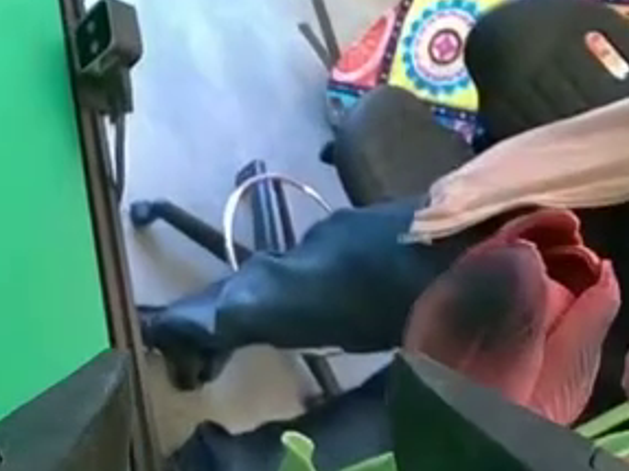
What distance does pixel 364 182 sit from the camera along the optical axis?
129.5cm

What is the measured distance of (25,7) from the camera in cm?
49.6

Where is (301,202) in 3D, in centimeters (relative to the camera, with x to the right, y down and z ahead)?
(-4.4, -9.0, 201.4)

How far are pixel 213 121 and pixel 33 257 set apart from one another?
5.113 ft

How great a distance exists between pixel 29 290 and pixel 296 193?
1.621 metres

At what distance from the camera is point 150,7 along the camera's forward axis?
6.365ft

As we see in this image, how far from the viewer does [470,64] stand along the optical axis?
1.575m

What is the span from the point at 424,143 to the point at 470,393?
1380 mm

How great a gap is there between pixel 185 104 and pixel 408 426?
1.862 m

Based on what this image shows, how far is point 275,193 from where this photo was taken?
1864mm

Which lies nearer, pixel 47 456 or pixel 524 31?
pixel 47 456

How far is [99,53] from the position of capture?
0.486 metres

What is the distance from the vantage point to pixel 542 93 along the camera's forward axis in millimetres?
1482

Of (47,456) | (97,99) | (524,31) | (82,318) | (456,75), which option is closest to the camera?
(47,456)

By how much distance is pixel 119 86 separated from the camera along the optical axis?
502 mm

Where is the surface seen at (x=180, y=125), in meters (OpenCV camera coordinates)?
(-0.351, -0.286, 1.837)

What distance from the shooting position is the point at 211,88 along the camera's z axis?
2000 mm

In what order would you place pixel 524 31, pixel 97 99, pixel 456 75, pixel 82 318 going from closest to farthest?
pixel 82 318
pixel 97 99
pixel 524 31
pixel 456 75

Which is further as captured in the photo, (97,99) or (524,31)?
(524,31)

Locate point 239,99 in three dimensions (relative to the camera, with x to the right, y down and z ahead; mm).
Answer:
(-221, -394, 2077)

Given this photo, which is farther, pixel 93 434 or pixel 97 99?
pixel 97 99

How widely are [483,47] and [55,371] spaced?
1319mm

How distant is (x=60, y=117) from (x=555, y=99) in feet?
3.898
